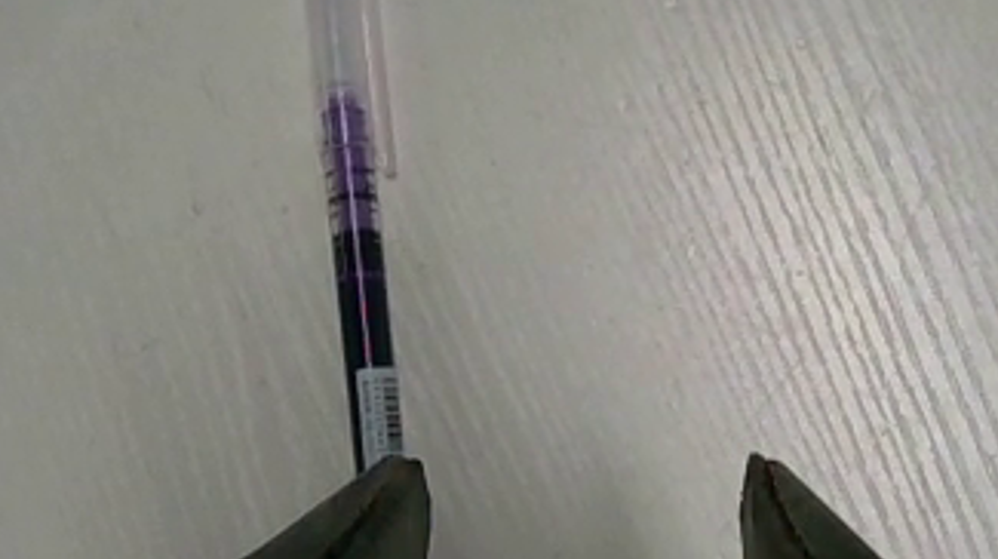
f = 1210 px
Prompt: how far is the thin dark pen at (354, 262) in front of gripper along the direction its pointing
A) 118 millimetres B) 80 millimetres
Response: B

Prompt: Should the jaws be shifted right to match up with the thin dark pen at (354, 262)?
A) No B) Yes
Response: A

